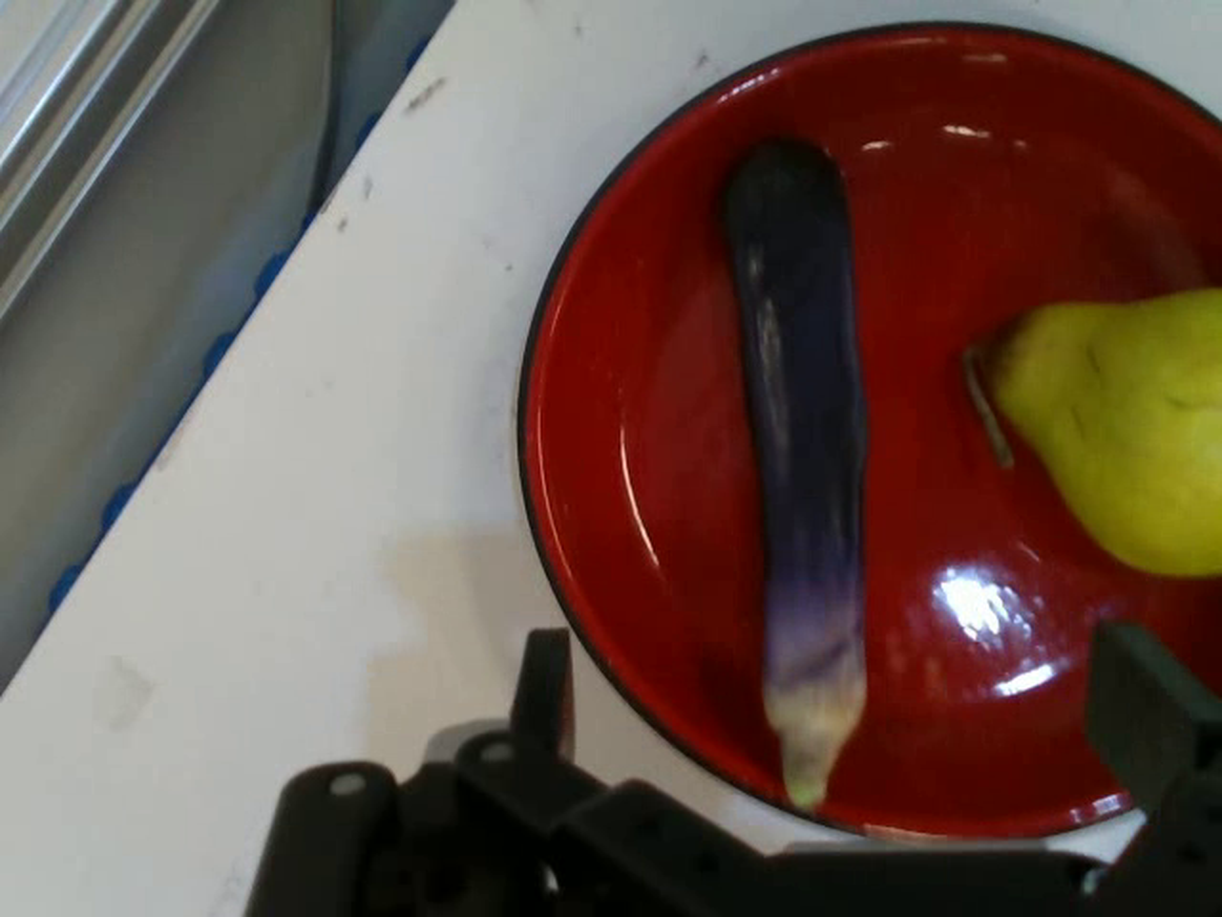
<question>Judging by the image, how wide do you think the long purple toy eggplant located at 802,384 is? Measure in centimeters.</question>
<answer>The long purple toy eggplant located at 802,384 has a width of 3.1 cm.</answer>
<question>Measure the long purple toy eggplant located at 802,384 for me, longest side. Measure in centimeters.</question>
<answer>The object referred to as the long purple toy eggplant located at 802,384 is roughly 19.2 cm long.</answer>
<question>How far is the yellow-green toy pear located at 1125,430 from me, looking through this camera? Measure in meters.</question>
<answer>The range from the camera to the yellow-green toy pear located at 1125,430 is 0.308 m.</answer>
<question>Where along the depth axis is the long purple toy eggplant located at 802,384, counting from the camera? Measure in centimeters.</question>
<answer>The long purple toy eggplant located at 802,384 sits 34.7 cm from the camera.</answer>
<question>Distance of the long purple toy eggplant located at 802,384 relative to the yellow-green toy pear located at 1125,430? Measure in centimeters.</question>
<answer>Taking depth into account, the yellow-green toy pear located at 1125,430 and the long purple toy eggplant located at 802,384 are 8.9 cm apart.</answer>
